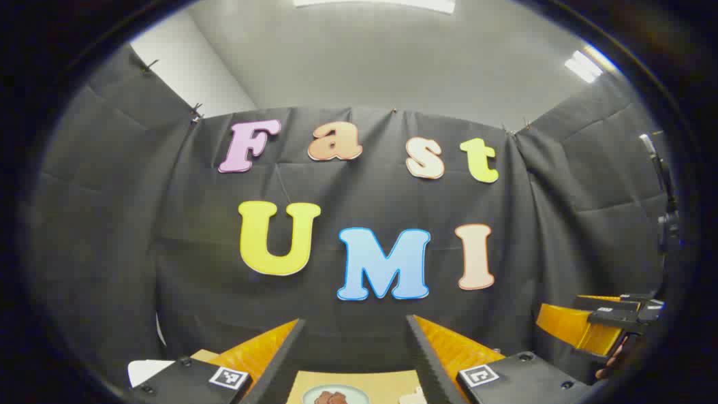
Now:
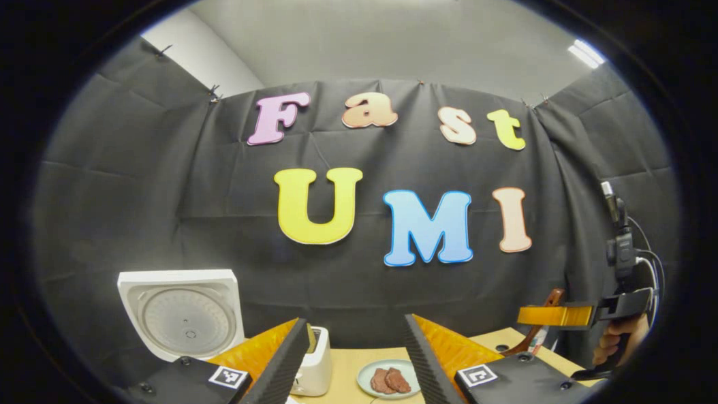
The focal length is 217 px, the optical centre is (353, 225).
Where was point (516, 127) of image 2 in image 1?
[490, 157]
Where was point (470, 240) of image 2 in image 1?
[426, 278]
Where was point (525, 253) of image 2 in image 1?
[487, 290]
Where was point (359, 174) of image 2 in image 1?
[317, 209]
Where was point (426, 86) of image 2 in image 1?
[398, 113]
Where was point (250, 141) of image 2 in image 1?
[221, 168]
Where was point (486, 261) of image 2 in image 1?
[443, 298]
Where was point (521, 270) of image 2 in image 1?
[482, 306]
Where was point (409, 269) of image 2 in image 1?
[362, 303]
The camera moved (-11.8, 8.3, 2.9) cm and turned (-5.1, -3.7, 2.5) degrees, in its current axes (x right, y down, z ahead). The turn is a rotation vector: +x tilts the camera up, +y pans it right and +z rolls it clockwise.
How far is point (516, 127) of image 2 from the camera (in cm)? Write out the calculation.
Same point in image 1: (490, 157)
Lens distortion: too large to triangulate
Depth: about 82.0 cm
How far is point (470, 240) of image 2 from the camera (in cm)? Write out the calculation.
Same point in image 1: (426, 278)
Lens distortion: too large to triangulate
Depth: about 79.6 cm
